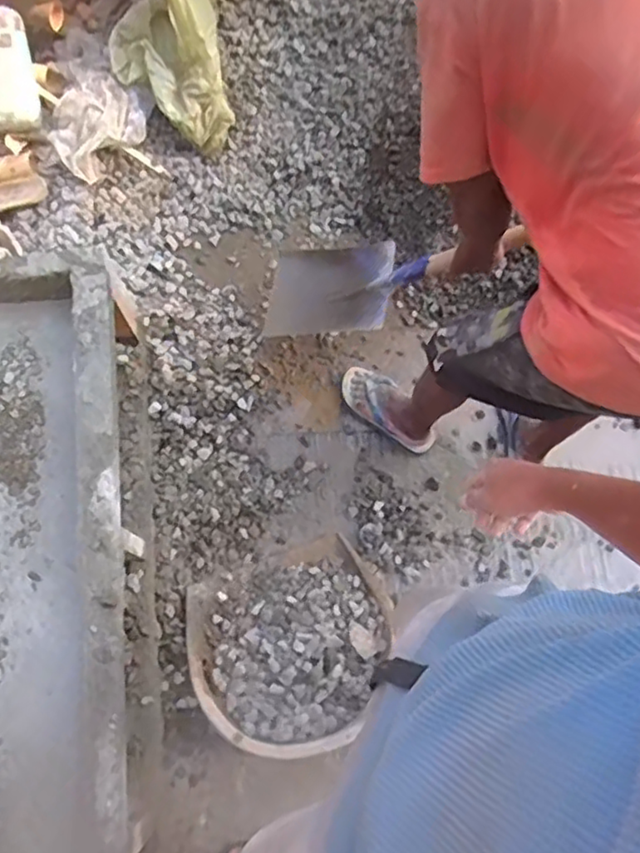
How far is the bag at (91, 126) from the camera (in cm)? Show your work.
Edges: (136, 87), (84, 181)
Actual span ~ 26.0 cm
Span in the image = sqrt((136 - 84)**2 + (181 - 87)**2) = 107 px
Focal length ~ 640 px
Distance from the camera = focal length * actual span / span in the image = 640 * 26.0 / 107 = 155.5 cm
